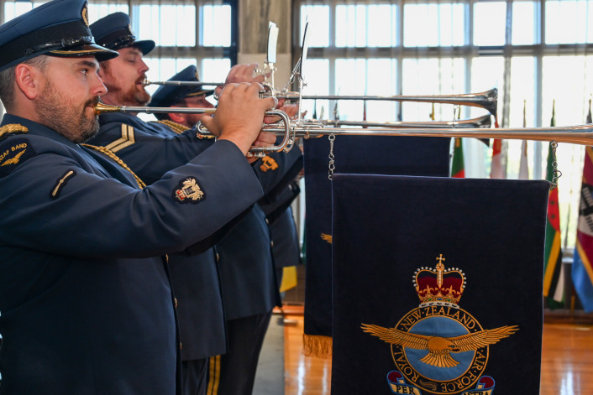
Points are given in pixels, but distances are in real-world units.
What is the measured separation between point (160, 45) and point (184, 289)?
4384mm

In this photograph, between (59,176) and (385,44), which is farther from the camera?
(385,44)

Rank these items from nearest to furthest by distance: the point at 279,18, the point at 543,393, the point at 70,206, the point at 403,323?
the point at 70,206
the point at 403,323
the point at 543,393
the point at 279,18

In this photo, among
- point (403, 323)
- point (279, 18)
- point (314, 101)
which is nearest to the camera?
point (403, 323)

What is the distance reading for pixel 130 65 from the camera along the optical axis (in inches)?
89.7

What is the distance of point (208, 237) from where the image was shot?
1.41m

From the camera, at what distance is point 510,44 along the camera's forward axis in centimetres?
596

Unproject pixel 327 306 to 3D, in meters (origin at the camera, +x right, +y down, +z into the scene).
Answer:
(0.11, 0.39, 2.46)

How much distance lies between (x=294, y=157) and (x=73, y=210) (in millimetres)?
1694

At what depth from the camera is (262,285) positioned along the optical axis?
263cm

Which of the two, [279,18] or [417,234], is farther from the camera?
[279,18]

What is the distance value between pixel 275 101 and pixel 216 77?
4.98 m

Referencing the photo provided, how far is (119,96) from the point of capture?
2.23m

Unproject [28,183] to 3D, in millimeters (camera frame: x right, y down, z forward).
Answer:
(-449, -24, 1148)

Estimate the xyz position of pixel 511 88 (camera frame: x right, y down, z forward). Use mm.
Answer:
(1846, -939, 5965)

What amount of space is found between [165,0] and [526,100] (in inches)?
126

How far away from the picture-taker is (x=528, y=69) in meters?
6.01

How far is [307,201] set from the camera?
2.54 metres

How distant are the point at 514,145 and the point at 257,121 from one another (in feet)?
16.4

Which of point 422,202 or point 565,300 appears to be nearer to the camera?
point 422,202

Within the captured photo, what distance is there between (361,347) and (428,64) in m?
4.61

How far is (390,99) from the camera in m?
2.60

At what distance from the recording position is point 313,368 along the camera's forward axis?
13.5 feet
